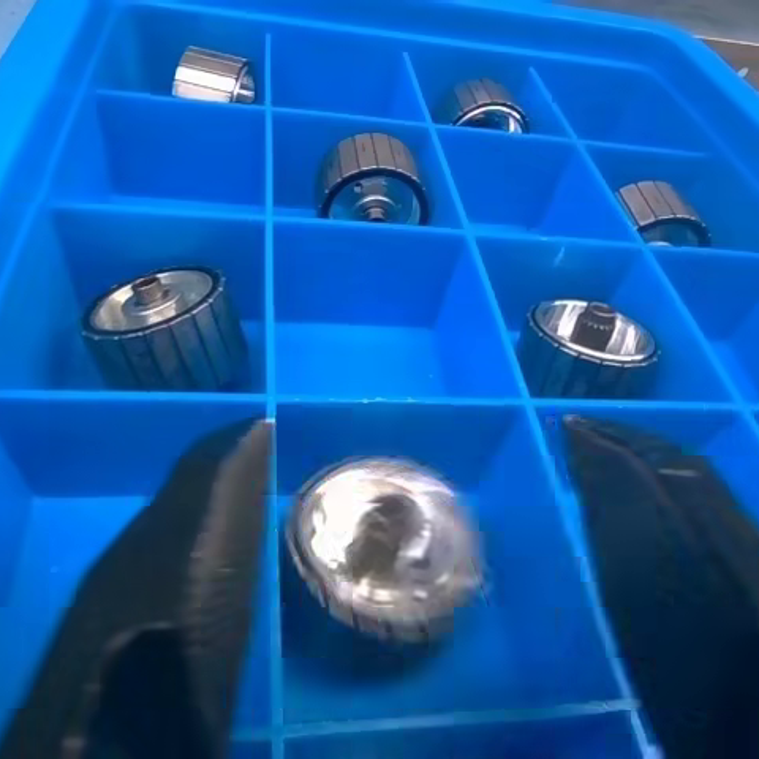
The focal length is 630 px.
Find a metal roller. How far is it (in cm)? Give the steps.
Location: (165, 331)
Edge pixels: (83, 328), (241, 328)
Span in pixels = 241 - 83 = 158 px
Physical span ≈ 3.3 cm
Depth = focal length * physical span / span in pixels = 630 * 3.3 / 158 = 13.2 cm
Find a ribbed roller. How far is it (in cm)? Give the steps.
Location: (369, 181)
Edge pixels: (318, 178), (419, 178)
Span in pixels = 419 - 318 = 101 px
Physical span ≈ 2.9 cm
Depth = focal length * physical span / span in pixels = 630 * 2.9 / 101 = 18.1 cm
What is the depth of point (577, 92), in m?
0.237
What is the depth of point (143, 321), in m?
0.131
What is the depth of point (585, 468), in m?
0.094
